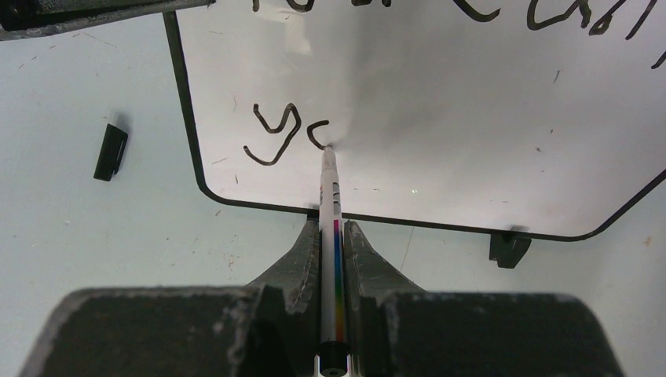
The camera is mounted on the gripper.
Are my fingertips within 0.2 m of the whiteboard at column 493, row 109? True or false?
True
